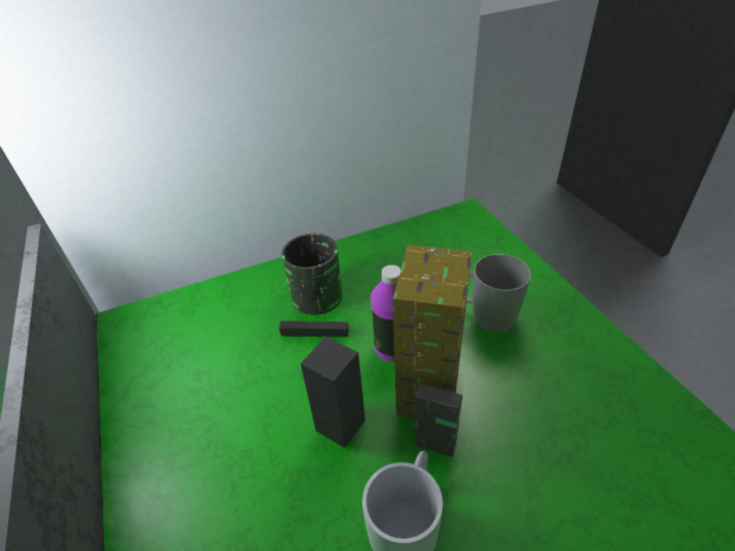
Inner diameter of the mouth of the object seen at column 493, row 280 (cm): 9.2 cm
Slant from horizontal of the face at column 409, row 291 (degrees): 0°
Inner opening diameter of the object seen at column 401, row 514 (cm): 8.6 cm
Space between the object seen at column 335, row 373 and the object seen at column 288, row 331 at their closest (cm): 14.3 cm
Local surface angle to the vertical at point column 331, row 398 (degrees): 0°
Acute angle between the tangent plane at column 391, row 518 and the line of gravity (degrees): 90°
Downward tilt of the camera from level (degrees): 42°
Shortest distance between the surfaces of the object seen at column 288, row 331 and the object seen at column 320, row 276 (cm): 3.7 cm
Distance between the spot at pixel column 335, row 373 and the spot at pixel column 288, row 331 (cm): 28.7 cm
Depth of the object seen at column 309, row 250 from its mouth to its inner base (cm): 11.2 cm
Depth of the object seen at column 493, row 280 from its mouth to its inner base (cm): 11.1 cm
